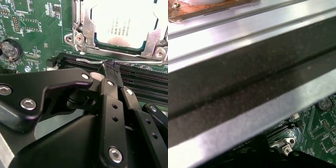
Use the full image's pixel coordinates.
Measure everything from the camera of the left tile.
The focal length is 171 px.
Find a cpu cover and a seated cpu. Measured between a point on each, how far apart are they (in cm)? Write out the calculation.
Cpu cover: at (83, 26), depth ≈ 14.1 cm
Seated cpu: at (125, 16), depth ≈ 12.6 cm
Offset across the image ≈ 3.3 cm
Depth offset = 14.1 − 12.6 = 1.5 cm
Distance = √(offset across the image² + depth offset²) = √(3.3² + 1.5²) = 3.6 cm
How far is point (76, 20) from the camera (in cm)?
14.0
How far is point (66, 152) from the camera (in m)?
0.06
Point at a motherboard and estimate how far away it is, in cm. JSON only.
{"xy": [32, 26], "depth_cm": 16.1}
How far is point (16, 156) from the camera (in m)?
0.06
